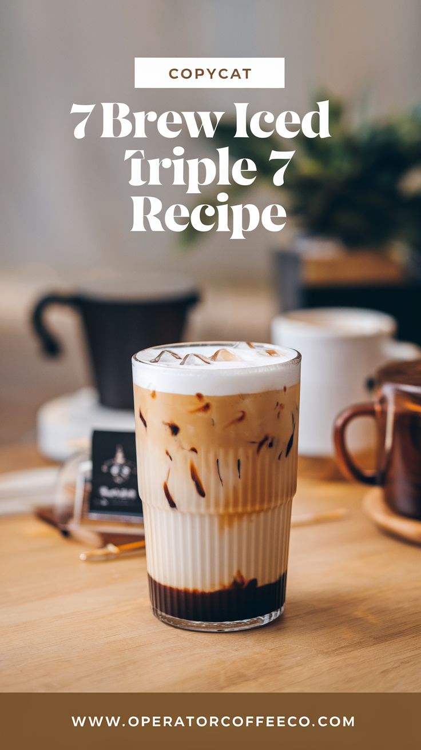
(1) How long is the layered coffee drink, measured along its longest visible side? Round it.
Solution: 0.15 metres
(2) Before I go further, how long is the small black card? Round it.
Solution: 0.05 metres
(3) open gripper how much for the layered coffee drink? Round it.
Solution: 0.08 metres
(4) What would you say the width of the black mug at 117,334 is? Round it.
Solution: 0.11 metres
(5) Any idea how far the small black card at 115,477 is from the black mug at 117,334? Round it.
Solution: 0.18 metres
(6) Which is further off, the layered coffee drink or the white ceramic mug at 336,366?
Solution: The white ceramic mug
